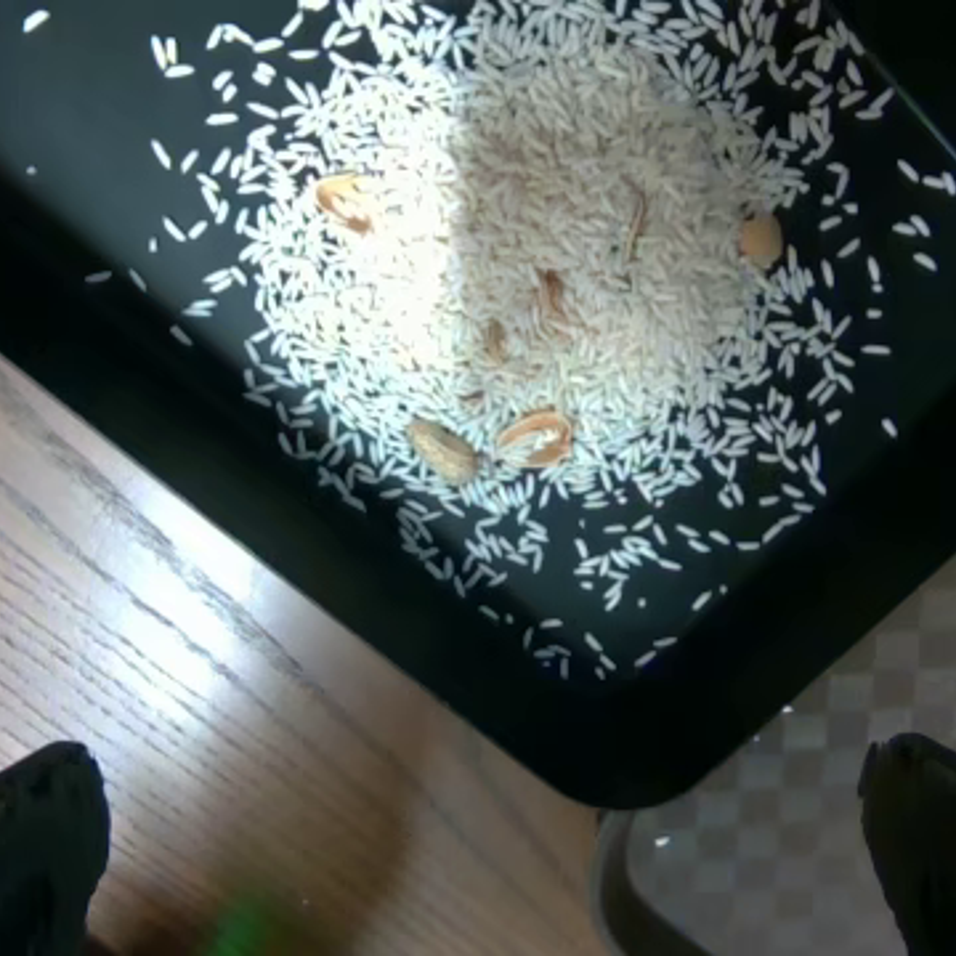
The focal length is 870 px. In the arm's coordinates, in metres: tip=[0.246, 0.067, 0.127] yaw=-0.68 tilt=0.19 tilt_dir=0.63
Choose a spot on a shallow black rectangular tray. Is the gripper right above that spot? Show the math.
Shallow black rectangular tray: pixel (622, 742)
Spot straight below the gripper: (451, 467)
Offset right in the picture ≈ 0.046 m
Offset up in the picture ≈ -0.074 m
Picture right, in the arm's axes = (cos(yaw), sin(yaw)) = (cos(-0.68), sin(-0.68)) = (0.778, -0.629)
Picture up, in the arm's axes = (-sin(yaw), cos(yaw)) = (0.629, 0.778)
Move = offset right * picture right + offset up * picture up = 0.046 * (0.778, -0.629) + (-0.074) * (0.629, 0.778) = (-0.011, -0.087) m
New position = tip + move = (0.246, 0.067) + (-0.011, -0.087) = (0.235, -0.020) m
Length of the move = sqrt((-0.011)^2 + (-0.087)^2) = 0.088 m
Lined up (within 0.02 m)? 0.088 >= 0.02, so no
